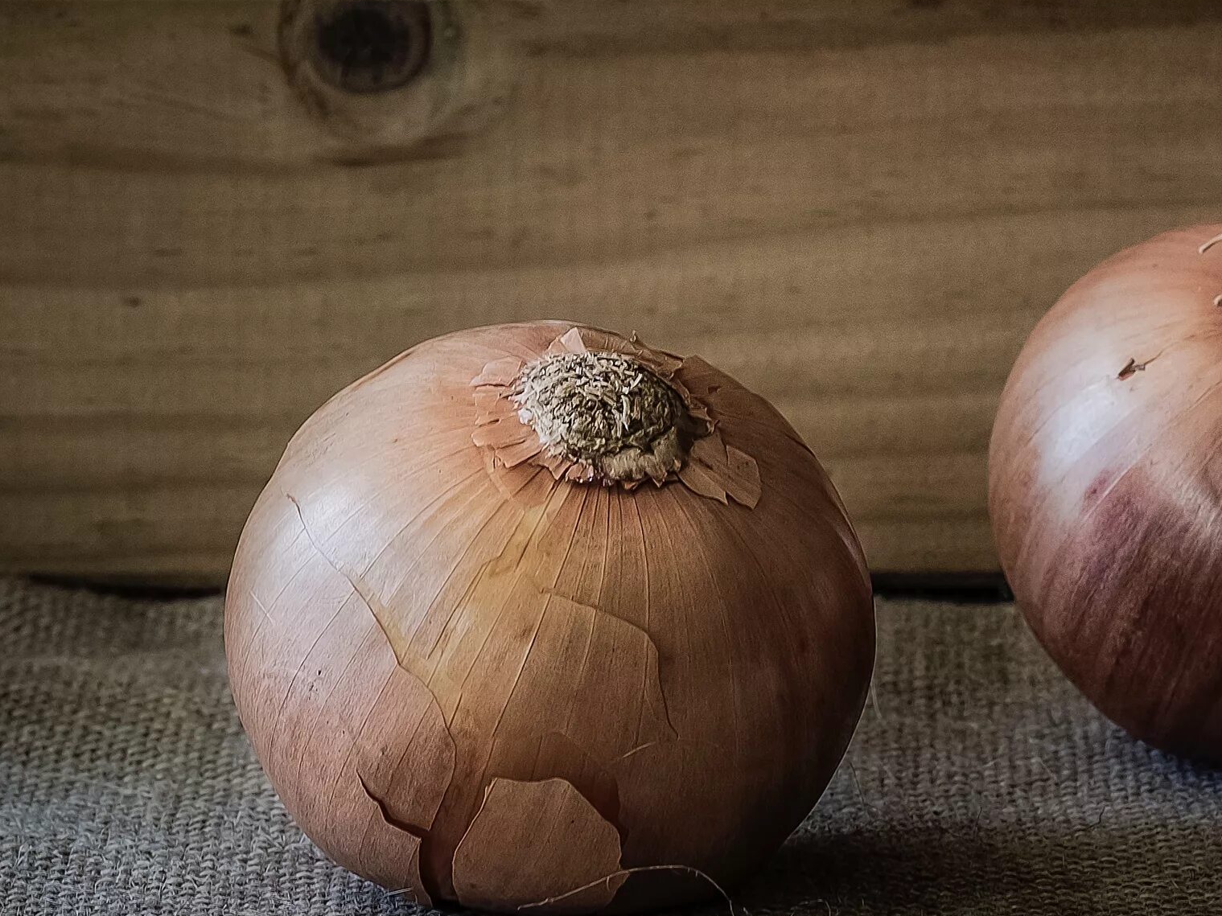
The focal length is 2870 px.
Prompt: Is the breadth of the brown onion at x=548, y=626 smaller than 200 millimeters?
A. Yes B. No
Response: A. Yes

